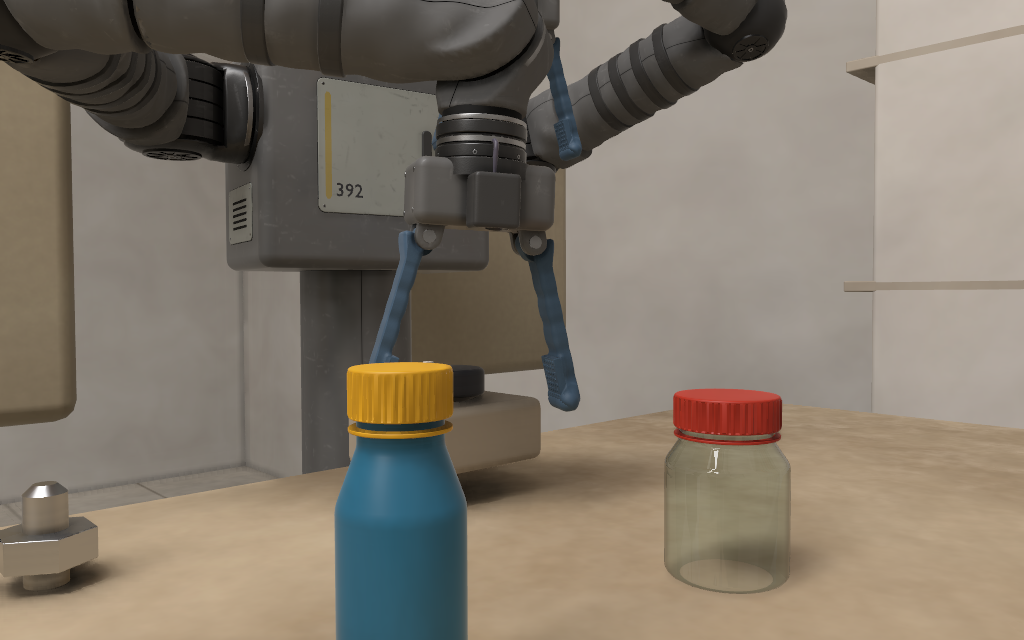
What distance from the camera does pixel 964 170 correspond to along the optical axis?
4.245ft

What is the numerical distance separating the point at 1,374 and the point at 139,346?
359.7 centimetres

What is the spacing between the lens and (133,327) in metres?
4.144

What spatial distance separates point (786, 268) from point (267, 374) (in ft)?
10.167

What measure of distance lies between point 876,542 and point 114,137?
4.371m

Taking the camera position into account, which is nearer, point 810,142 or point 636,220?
point 810,142

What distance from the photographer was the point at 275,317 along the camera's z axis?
4265 mm

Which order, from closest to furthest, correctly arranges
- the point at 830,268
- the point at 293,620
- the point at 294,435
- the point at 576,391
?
the point at 293,620, the point at 576,391, the point at 830,268, the point at 294,435

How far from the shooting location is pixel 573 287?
2672 mm

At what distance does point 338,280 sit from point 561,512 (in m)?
0.545

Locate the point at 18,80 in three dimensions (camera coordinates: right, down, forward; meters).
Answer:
(-0.545, -0.265, 0.867)

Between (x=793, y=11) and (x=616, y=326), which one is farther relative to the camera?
(x=616, y=326)

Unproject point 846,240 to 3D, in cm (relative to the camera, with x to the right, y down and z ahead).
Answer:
(84.8, -20.2, 199.0)

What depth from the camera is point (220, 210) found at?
445.0cm

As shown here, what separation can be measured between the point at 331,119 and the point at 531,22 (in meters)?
0.490

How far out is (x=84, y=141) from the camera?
3964 mm

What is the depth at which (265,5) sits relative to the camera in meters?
0.498

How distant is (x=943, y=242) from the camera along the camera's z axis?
132.0cm

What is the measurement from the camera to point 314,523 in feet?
1.777

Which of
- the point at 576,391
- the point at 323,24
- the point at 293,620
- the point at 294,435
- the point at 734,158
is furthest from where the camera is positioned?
the point at 294,435

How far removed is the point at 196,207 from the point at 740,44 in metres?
3.989

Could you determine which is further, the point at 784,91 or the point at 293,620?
the point at 784,91

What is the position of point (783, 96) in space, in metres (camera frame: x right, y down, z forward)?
(0.728, -0.599, 2.104)
